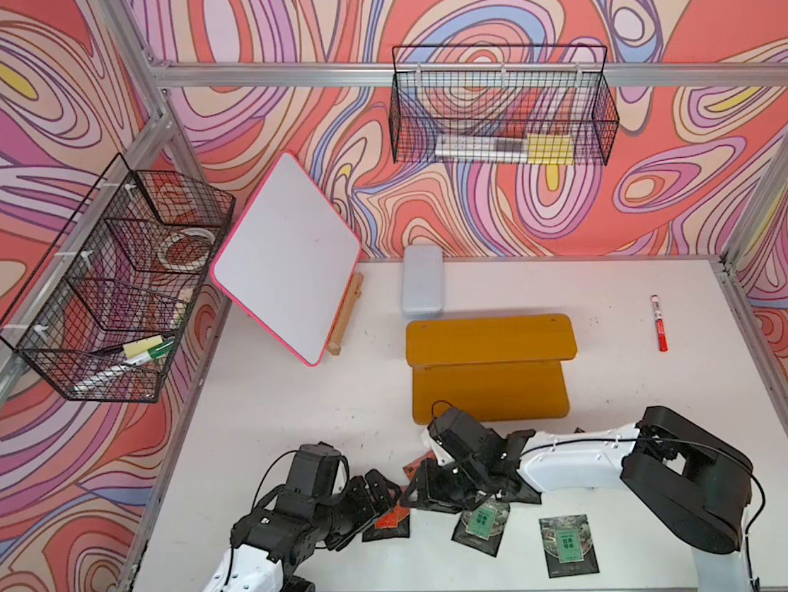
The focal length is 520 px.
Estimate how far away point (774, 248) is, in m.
1.109
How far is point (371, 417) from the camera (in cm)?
97.1
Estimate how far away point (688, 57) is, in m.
0.915
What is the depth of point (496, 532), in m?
0.836
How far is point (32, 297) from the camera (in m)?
0.668
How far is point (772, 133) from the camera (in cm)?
102.4
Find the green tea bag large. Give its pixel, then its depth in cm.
(568, 547), 82.1 cm
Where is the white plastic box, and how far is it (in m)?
(422, 263), 1.195 m
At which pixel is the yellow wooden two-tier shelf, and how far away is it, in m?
(497, 368), 1.027 m
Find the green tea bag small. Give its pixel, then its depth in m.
(482, 529), 0.836 m
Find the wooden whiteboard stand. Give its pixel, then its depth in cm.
(354, 292), 109.3 cm
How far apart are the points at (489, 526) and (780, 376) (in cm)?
69.6
